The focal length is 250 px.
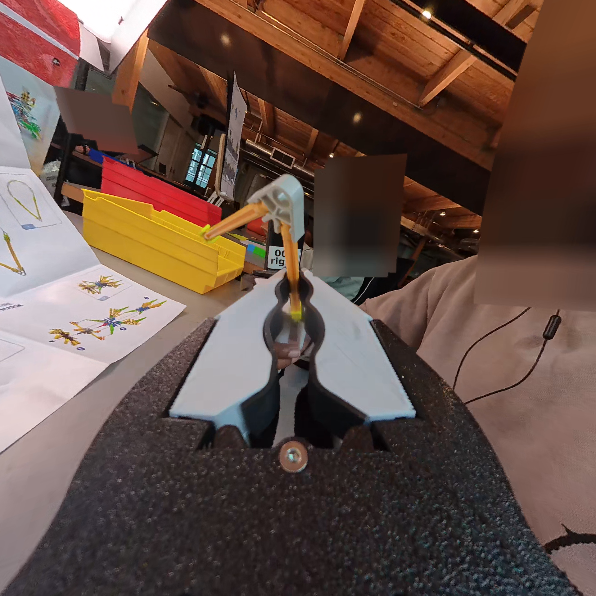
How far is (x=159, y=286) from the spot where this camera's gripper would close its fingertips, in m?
0.413

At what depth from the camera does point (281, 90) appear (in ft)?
11.230

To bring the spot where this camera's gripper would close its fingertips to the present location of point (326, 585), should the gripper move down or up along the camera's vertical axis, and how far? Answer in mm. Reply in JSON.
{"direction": "down", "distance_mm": 57}

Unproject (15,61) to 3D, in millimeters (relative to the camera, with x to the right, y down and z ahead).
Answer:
(-397, -332, 351)

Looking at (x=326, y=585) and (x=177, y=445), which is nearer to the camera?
(x=326, y=585)

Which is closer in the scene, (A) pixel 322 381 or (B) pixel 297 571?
(B) pixel 297 571

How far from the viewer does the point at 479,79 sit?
9.874 ft

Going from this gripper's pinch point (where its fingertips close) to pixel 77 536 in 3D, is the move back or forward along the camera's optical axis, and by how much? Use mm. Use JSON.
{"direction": "back", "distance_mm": 109}

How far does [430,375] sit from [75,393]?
26.6 cm

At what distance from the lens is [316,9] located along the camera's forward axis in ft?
9.958

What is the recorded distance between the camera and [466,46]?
2.215m

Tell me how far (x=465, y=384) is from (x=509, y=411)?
1.77 inches

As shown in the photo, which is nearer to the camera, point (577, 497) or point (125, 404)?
point (125, 404)

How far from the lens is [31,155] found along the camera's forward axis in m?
0.412

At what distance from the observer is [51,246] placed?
13.25 inches

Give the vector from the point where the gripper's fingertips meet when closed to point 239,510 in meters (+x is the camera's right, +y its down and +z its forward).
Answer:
(-0.010, 0.052, -0.108)

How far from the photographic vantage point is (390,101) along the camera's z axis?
11.467 ft

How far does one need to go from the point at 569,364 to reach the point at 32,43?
73.3 centimetres

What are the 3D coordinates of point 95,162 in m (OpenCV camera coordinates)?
(-2.074, -1.391, 2.560)

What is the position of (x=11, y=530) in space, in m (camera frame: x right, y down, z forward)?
(-0.144, 0.117, 0.126)

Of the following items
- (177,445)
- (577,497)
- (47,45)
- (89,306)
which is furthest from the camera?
(47,45)

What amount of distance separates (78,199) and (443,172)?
14.906 feet

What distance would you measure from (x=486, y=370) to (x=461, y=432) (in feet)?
0.827

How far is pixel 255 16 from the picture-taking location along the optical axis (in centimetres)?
313.8

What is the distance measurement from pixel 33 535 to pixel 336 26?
4694 mm

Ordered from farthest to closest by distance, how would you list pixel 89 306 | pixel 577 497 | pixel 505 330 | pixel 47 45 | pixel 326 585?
pixel 47 45 → pixel 89 306 → pixel 505 330 → pixel 577 497 → pixel 326 585

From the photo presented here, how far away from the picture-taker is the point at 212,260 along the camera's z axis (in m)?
0.489
